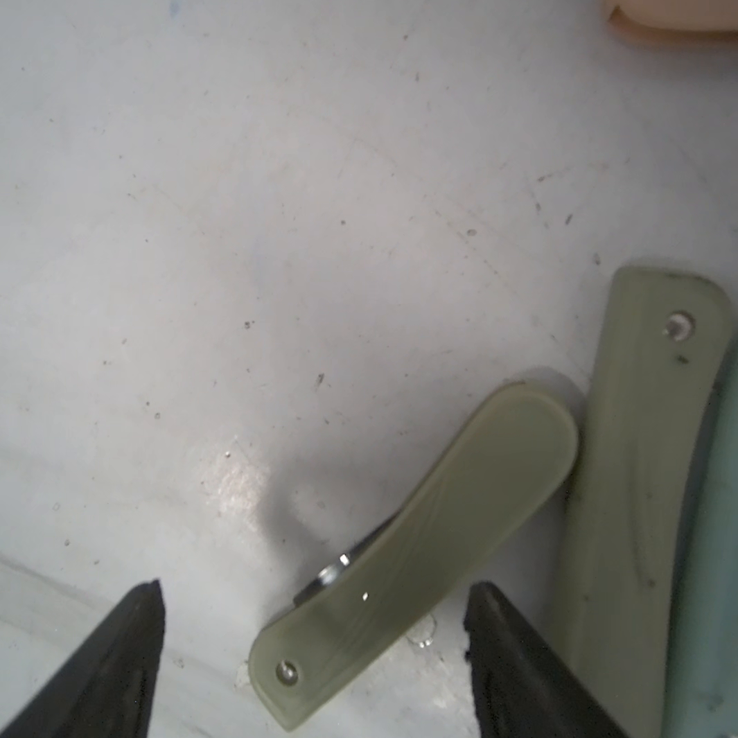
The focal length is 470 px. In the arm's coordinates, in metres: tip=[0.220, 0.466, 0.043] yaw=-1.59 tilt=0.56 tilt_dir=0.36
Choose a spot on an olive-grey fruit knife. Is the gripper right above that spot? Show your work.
Olive-grey fruit knife: at (416, 554)
Where the gripper would land: (337, 567)
Offset right in the image ≈ 0.019 m
Offset up in the image ≈ 0.004 m
Image right, in the arm's axes = (cos(yaw), sin(yaw)) = (cos(-1.59), sin(-1.59)) = (-0.019, -1.000)
Image up, in the arm's axes = (-sin(yaw), cos(yaw)) = (1.000, -0.019)
Move = offset right · image right + offset up · image up = 0.019 · (-0.019, -1.000) + 0.004 · (1.000, -0.019) = (0.004, -0.019) m
Goal = tip + move = (0.220, 0.466) + (0.004, -0.019) = (0.224, 0.447) m
Distance to move = √(0.004² + (-0.019)²) = 0.019 m
Lined up (within 0.02 m)? 0.019 < 0.02, so yes
